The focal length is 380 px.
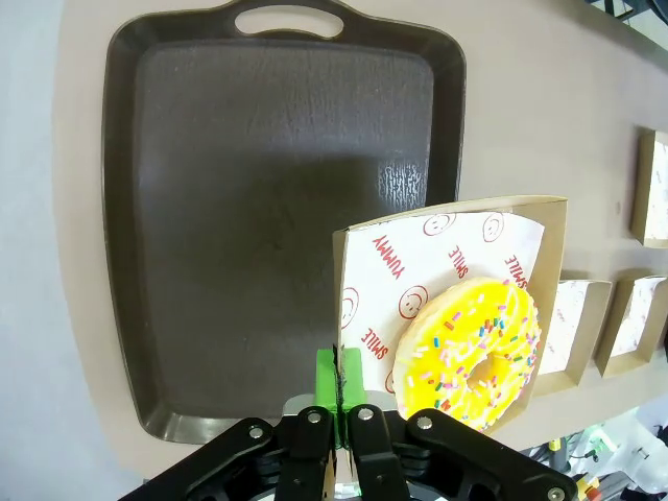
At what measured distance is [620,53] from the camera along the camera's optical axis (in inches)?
12.22

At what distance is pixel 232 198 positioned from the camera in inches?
11.72

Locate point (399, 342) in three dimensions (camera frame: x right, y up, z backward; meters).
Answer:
(0.031, -0.040, -0.169)

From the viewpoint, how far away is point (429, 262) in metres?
0.160

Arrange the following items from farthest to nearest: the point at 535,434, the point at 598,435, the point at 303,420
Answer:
the point at 598,435
the point at 535,434
the point at 303,420

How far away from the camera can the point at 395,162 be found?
0.308m

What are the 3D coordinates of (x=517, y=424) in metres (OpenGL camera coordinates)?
(0.245, -0.225, -0.426)

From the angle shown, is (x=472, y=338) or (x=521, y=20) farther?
(x=521, y=20)

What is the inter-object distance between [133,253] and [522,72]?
1.302 ft

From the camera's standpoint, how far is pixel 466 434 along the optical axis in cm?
9.9

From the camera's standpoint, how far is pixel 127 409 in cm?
34.0

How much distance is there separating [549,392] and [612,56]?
0.417 meters

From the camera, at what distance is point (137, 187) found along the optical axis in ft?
0.929

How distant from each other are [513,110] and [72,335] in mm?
485

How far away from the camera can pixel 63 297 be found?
0.300 meters

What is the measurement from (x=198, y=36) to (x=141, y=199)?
0.143 metres

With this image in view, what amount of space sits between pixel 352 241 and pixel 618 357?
51.9cm

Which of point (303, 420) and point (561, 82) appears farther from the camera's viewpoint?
point (561, 82)

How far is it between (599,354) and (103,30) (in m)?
0.679

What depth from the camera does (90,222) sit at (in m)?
0.287

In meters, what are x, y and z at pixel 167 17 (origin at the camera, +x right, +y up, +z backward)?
(-0.127, 0.183, -0.230)

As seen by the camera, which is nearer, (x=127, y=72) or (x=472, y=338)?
(x=472, y=338)

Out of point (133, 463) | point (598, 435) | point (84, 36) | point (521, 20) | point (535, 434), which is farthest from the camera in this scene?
point (598, 435)
